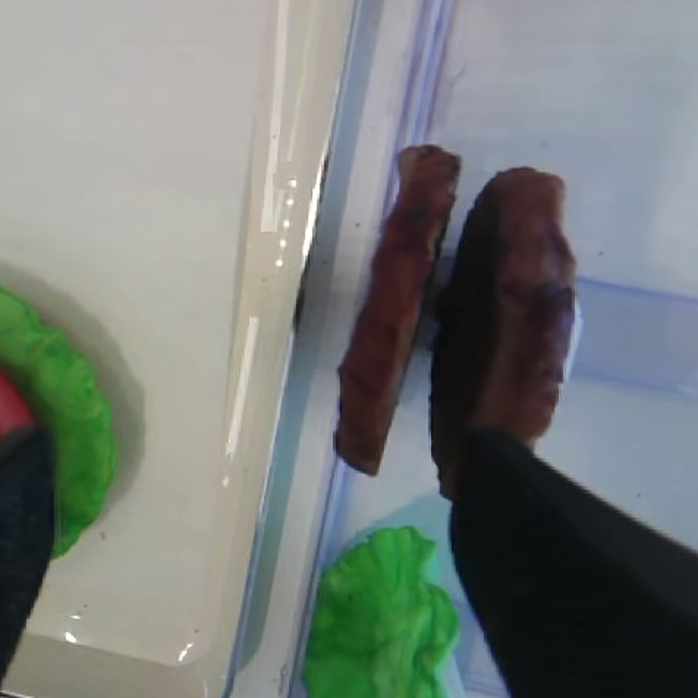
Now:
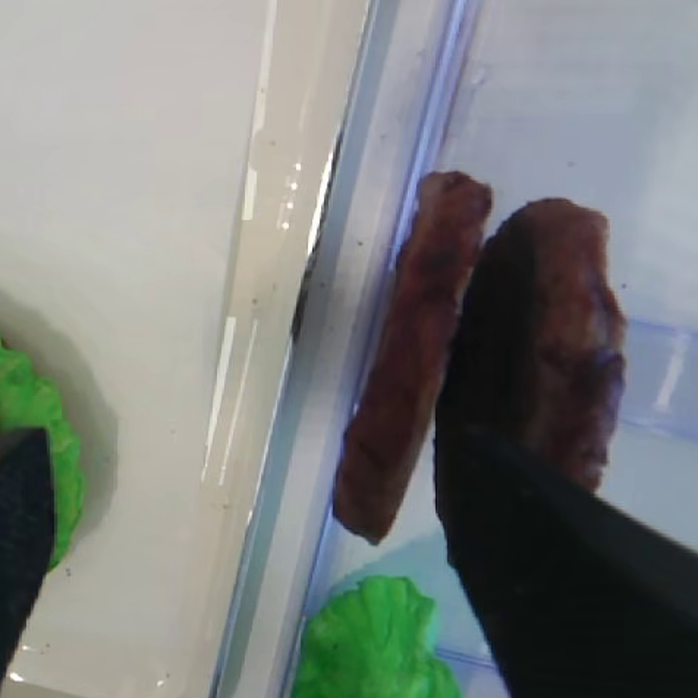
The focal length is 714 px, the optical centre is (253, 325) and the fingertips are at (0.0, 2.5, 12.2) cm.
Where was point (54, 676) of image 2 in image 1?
[93, 636]
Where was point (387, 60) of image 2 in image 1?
[375, 59]
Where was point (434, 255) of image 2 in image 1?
[408, 213]
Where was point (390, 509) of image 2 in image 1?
[380, 431]
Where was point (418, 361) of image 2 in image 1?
[397, 301]
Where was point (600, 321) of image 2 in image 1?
[552, 261]
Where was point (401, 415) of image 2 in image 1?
[383, 346]
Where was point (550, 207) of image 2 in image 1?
[515, 174]
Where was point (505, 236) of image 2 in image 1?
[480, 206]
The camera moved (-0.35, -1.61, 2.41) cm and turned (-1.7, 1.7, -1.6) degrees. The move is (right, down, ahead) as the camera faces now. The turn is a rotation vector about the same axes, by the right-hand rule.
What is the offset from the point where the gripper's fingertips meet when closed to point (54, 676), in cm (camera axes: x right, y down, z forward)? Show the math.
Match in image 1: (93, 636)
Lens distortion: small
With the camera's turn undone = (93, 636) rotated by (1.7, -1.7, 1.6) degrees = (64, 608)
Shift in y = 608 - 676 = -68 px
Pixels from centre = 608 - 325 = 283 px
Depth = (focal length * move down - pixels from centre * move ahead) / shift = (714 * (-1.61) - 283 * 2.41) / (-68) = (-1149.54 - 682.03) / (-68) = -1831.57 / (-68) = 26.9 cm
Right of the camera ≈ -7.4 cm
Down from the camera ≈ 13.1 cm
Offset = (right, down, depth) - fingertips = (-7.4, 13.1, 26.9) - (0.0, 2.5, 12.2) = (-7.4, 10.6, 14.7) cm
Between the fingers? no
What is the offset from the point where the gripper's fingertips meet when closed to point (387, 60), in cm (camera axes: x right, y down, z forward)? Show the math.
Match in image 1: (375, 59)
Lens distortion: small
With the camera's turn undone = (375, 59) rotated by (1.7, -1.7, 1.6) degrees = (362, 39)
Shift in x = 362 - 387 = -25 px
Pixels from centre = 362 - 253 = 109 px
Depth = (focal length * move right - pixels from centre * move ahead) / shift = (714 * (-0.35) - 109 * 2.41) / (-25) = (-249.9 - 262.69) / (-25) = -512.59 / (-25) = 20.5 cm
Right of the camera = (x - centre x) * depth / focal length = (387 - 253) * 20.5 / 714 = 3.8 cm
Down from the camera = (y - centre y) * depth / focal length = (60 - 325) * 20.5 / 714 = -7.6 cm
Offset = (right, down, depth) - fingertips = (3.8, -7.6, 20.5) - (0.0, 2.5, 12.2) = (3.8, -10.1, 8.3) cm
Between the fingers? no
